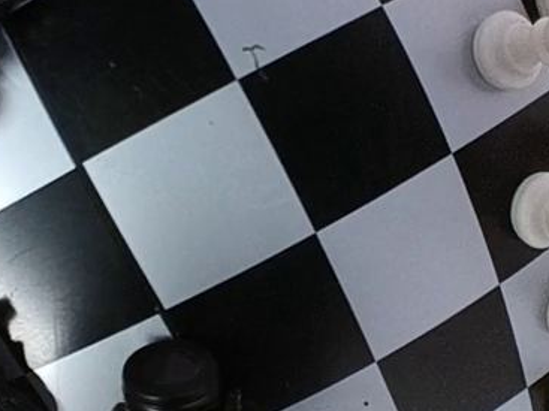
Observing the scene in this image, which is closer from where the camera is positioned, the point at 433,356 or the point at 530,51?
the point at 530,51

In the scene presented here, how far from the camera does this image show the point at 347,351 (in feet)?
0.33

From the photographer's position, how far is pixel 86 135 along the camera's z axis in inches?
3.39

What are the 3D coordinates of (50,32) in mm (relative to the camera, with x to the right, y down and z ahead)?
(-40, -31, 82)

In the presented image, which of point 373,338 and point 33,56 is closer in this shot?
point 33,56

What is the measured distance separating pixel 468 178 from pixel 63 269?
0.08 metres

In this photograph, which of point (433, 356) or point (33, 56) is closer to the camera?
point (33, 56)

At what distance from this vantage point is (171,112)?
0.289ft

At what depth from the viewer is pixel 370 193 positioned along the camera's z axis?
97 millimetres

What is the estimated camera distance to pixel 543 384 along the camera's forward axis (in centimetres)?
11.4

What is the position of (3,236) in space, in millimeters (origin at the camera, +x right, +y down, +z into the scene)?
(-50, 7, 87)

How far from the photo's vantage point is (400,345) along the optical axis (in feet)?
0.34

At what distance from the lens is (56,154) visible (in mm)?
86

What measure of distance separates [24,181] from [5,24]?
0.098ft

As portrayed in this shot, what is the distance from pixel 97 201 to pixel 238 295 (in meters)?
0.03

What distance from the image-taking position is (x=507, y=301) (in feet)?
0.35

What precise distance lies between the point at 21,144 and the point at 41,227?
0.02 metres

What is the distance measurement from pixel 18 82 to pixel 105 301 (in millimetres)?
44

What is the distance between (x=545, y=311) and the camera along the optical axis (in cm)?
10.9

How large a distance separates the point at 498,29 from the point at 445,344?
6.5 centimetres

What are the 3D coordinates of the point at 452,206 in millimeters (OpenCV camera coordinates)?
(36, 1, 100)
